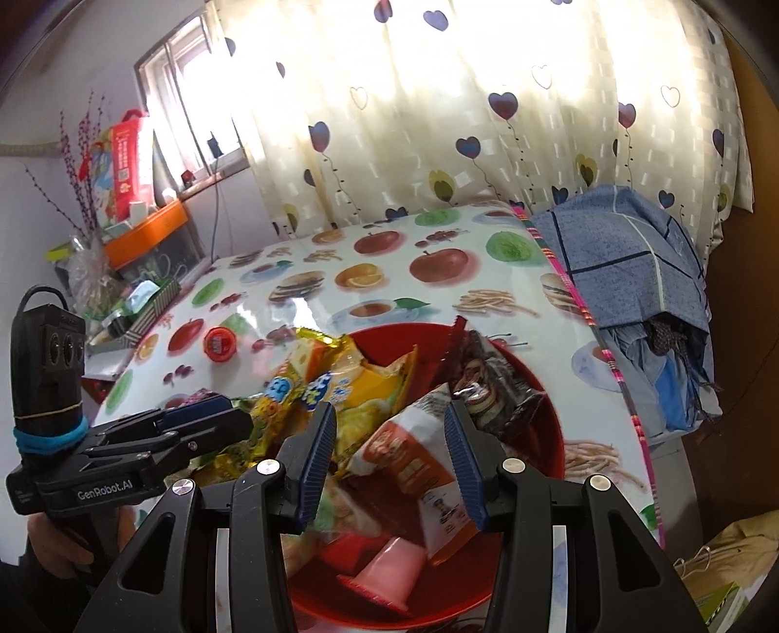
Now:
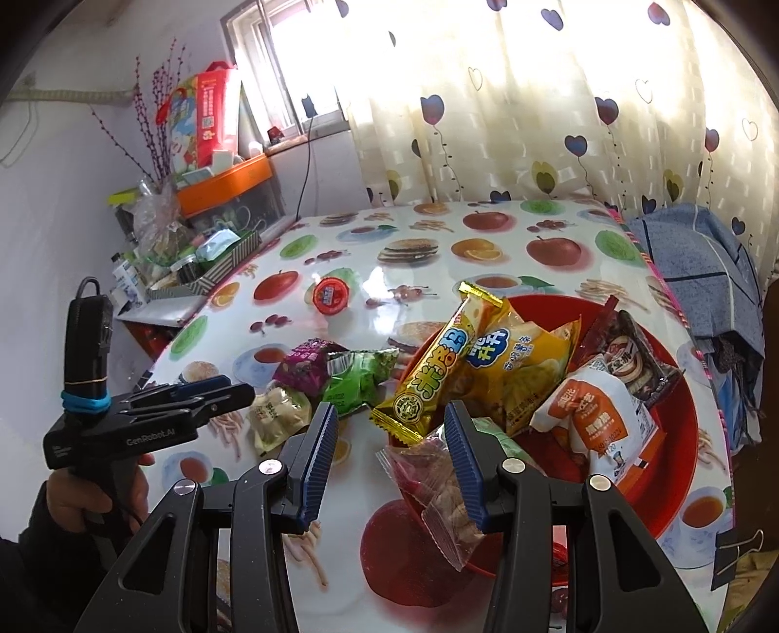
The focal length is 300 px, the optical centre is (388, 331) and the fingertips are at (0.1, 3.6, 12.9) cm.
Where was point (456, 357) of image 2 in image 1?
[280, 405]
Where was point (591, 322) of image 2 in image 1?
[443, 347]
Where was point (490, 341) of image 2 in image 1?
[317, 385]
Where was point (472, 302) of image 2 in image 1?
[301, 347]
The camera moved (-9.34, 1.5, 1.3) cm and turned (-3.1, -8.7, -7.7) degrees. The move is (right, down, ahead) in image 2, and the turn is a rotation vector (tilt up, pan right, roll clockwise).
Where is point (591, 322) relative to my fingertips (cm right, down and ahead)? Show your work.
Same point in image 1: (443, 347)
Lens distortion: too large to triangulate
Depth ~ 21.2 cm
Right of the camera ~ 17.2 cm
Down from the camera ~ -0.7 cm
From the fingertips = (right, down, depth) - fingertips = (17.2, -0.7, 21.2) - (0.1, 3.6, 12.9) = (17.1, -4.3, 8.3) cm
If I closed now, would that point be between the fingertips? no
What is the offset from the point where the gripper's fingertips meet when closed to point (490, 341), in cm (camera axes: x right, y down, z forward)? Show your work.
Same point in image 1: (317, 385)
Lens distortion: small
Without the rotation = (317, 385) rotated by (3.1, 8.7, 7.7) degrees = (359, 361)
Parallax in x = 359 - 490 = -131 px
Pixels from centre = 359 - 388 = -29 px
Depth = (focal length * move right - pixels from centre * move ahead) / parallax = (300 * (-9.34) - (-29) * 1.3) / (-131) = (-2802 - (-37.7)) / (-131) = -2764.3 / (-131) = 21.1 cm
Right of the camera ~ 7.4 cm
Down from the camera ~ 0.7 cm
From the fingertips = (right, down, depth) - fingertips = (7.4, 0.7, 21.1) - (0.1, 3.6, 12.9) = (7.3, -2.9, 8.2) cm
If I closed now, would that point be between the fingertips? no
